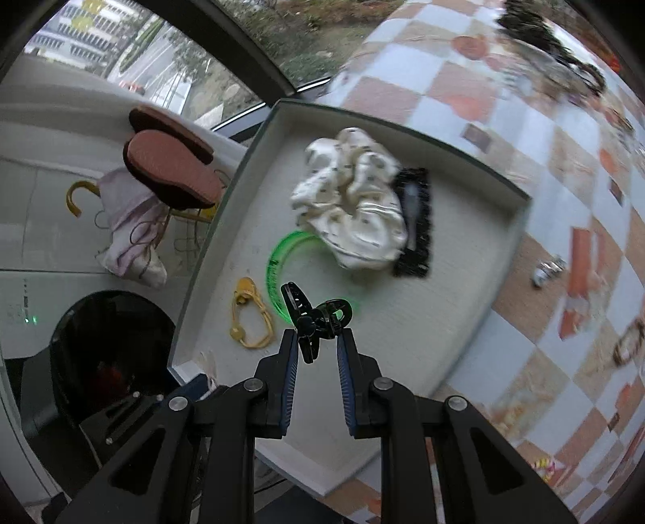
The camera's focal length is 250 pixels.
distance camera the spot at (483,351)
Approx. 150 mm

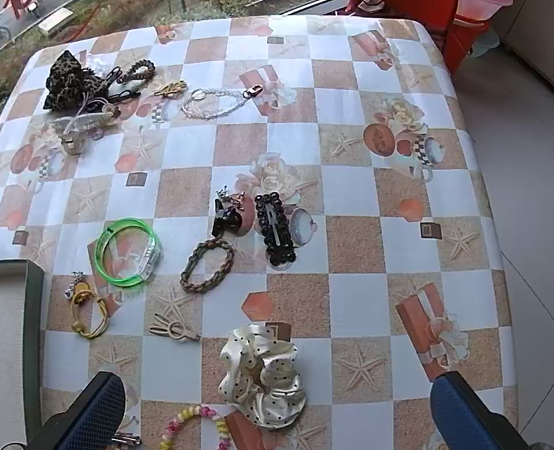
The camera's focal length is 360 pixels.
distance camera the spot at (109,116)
Approx. 458 mm

